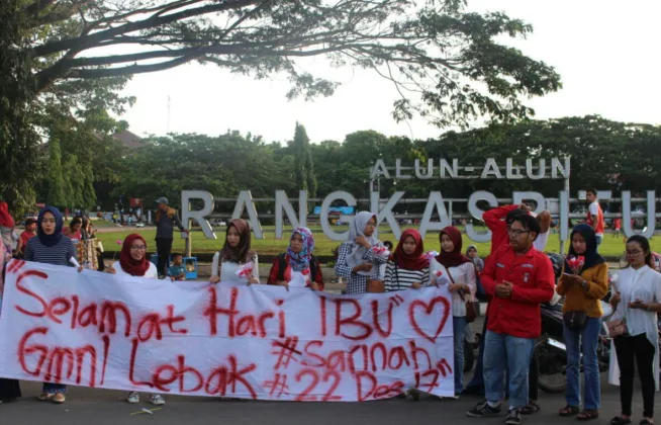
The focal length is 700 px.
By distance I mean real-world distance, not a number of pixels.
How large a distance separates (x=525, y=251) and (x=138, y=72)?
10.1 m

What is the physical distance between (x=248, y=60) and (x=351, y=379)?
9.41 metres

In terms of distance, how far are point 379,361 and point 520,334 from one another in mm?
1321

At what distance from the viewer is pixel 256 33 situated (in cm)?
1298

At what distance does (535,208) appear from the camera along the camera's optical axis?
15.2 metres

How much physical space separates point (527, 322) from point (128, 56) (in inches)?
403

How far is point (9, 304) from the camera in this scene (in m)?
5.86

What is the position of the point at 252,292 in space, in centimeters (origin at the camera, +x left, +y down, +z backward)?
(66, 68, -596)

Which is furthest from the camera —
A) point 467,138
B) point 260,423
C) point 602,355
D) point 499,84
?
point 467,138

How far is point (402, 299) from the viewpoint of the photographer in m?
5.98

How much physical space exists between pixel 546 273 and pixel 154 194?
2323 inches

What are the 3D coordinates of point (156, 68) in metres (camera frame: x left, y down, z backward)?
(3.30, -2.73, -13.32)

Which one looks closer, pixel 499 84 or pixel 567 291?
pixel 567 291

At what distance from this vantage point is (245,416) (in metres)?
5.34

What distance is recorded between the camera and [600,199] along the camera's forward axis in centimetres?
1545

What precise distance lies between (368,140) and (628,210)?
199 ft

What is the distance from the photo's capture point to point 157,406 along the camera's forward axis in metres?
5.64

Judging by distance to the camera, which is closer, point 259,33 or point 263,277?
point 259,33

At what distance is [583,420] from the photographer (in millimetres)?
5324

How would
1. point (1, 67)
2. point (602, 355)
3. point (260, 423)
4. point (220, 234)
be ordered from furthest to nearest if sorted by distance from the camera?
point (220, 234)
point (1, 67)
point (602, 355)
point (260, 423)

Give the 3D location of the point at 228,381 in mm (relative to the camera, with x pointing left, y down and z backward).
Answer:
(836, 1393, -5785)

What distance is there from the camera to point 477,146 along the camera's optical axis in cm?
5500

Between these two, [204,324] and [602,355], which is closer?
[204,324]
